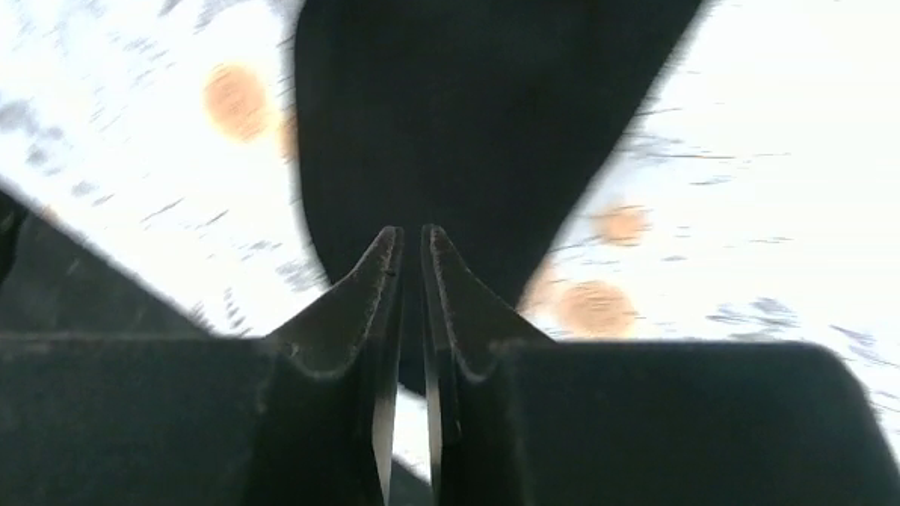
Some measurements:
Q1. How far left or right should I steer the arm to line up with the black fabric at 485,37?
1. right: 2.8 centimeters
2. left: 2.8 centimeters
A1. 1

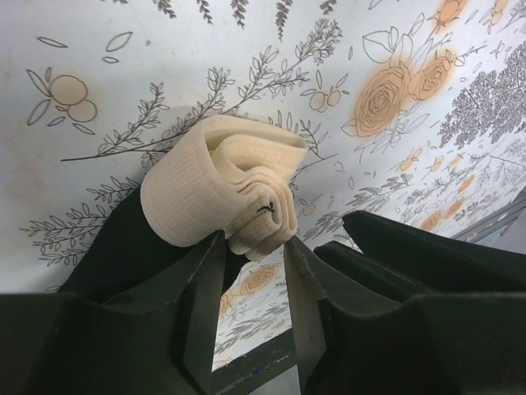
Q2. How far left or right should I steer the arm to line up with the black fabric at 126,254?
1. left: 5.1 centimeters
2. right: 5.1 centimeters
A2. 1

